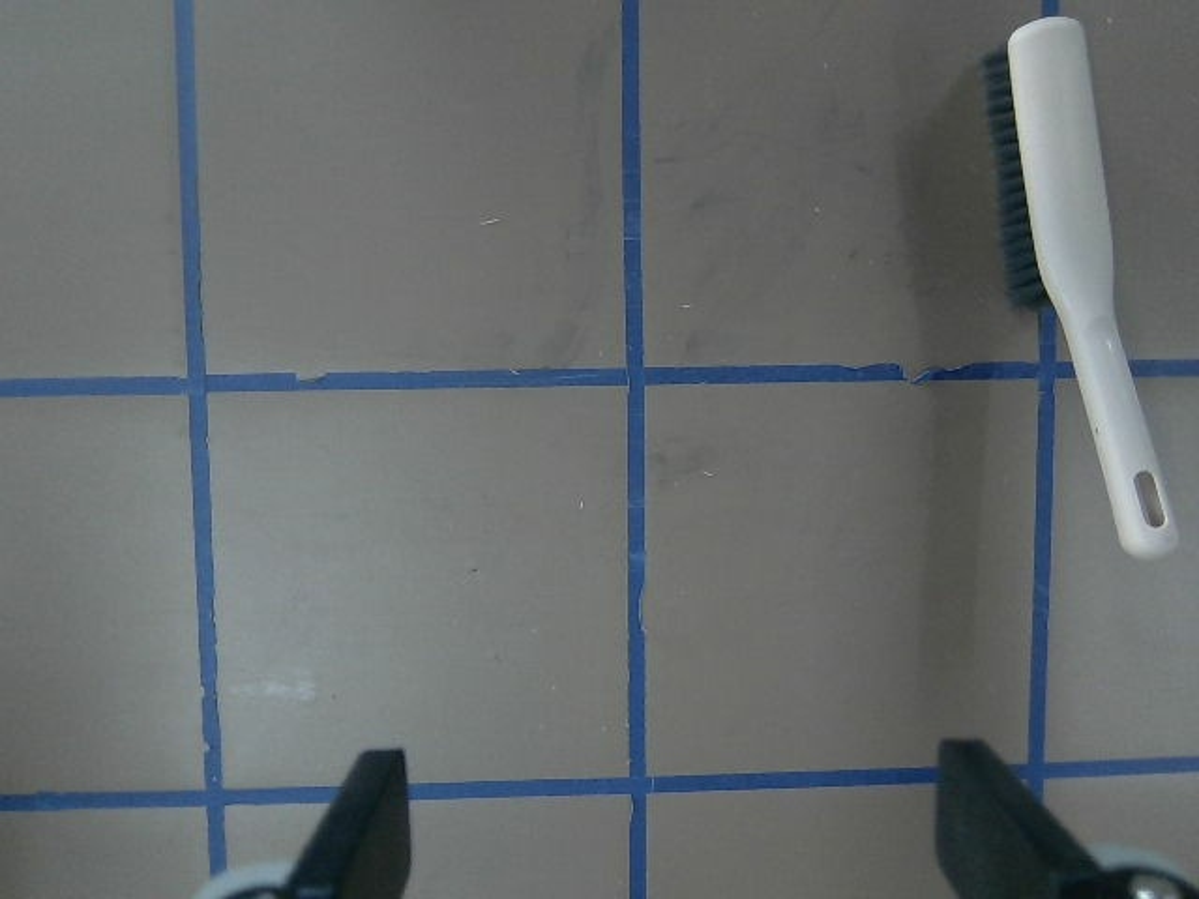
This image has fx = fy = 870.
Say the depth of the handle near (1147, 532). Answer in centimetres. Roughly 41.8 centimetres from the viewpoint.
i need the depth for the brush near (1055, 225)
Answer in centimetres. About 44.0 centimetres.
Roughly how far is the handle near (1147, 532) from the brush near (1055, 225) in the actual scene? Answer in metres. They're about 0.159 metres apart.
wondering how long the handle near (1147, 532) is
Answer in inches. It's 4.8 inches long.
